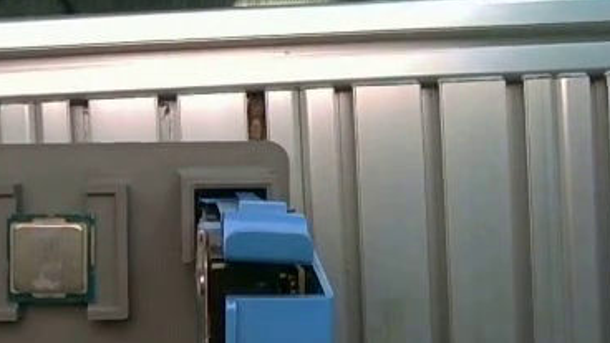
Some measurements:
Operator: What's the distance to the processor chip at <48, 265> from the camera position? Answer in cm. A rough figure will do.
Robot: around 27 cm
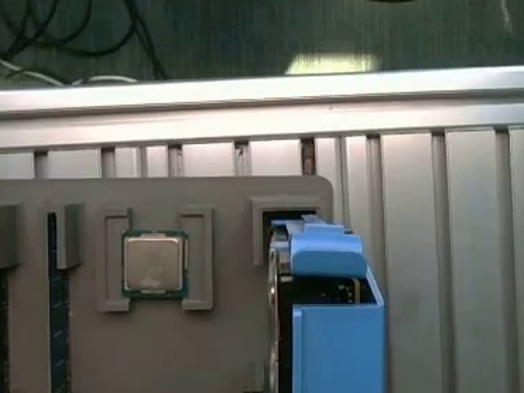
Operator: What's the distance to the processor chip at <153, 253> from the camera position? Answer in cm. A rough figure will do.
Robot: around 31 cm
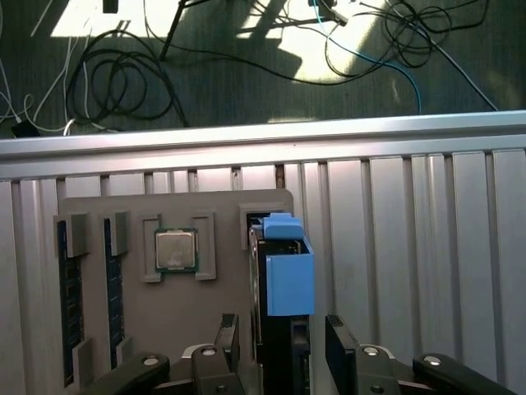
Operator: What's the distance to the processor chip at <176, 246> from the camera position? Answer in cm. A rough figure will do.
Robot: around 27 cm
